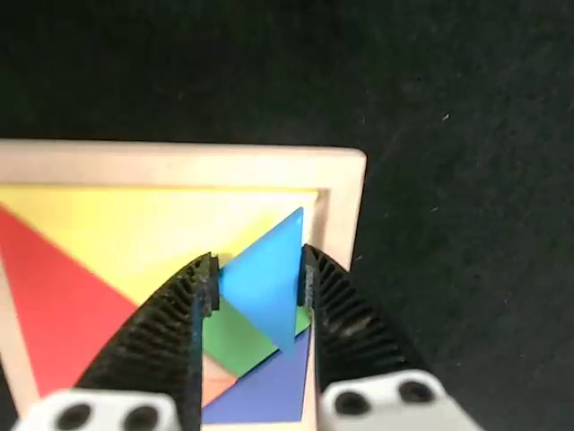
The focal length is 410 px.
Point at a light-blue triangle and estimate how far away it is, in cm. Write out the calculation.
Position in the image: (262, 285)
Opposite edges: (220, 274), (298, 281)
Size in the image = sqrt((298 - 220)^2 + (281 - 274)^2) = 78 px
Real size: about 2.5 cm
Depth = focal length * real size / size in the image = 410 * 2.5 / 78 = 13.1 cm
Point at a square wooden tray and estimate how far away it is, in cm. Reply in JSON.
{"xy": [180, 163], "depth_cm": 12.6}
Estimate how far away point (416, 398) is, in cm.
7.7
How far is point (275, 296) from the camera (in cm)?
13.0
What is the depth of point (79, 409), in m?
0.074
